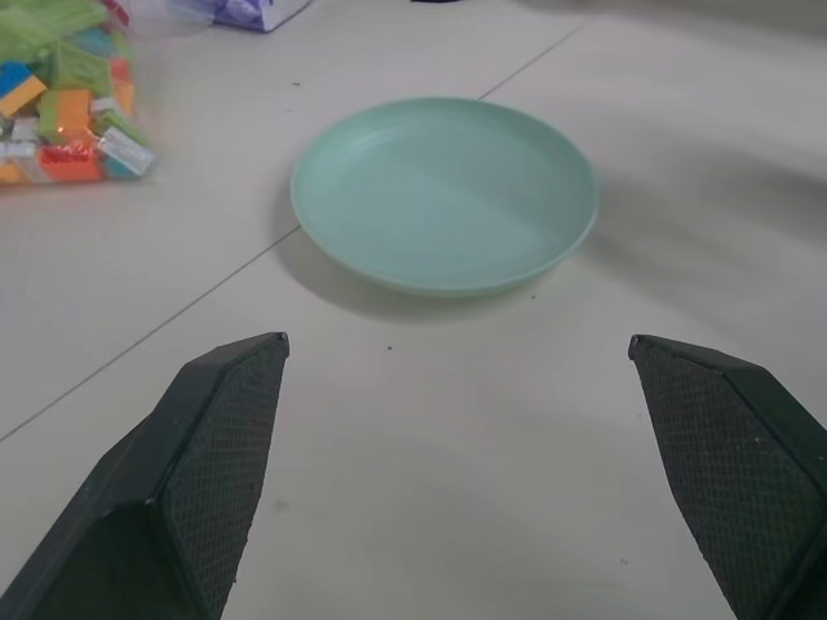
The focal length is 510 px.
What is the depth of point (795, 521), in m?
0.060
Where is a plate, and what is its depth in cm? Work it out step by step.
Position in the image: (446, 195)
Opposite edges: (290, 197), (598, 197)
Size in the image = 598 − 290 = 308 px
Actual size ≈ 18.6 cm
Depth = focal length × actual size ÷ size in the image = 510 × 18.6 ÷ 308 = 30.8 cm
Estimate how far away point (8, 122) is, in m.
0.337
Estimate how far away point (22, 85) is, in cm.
33.3
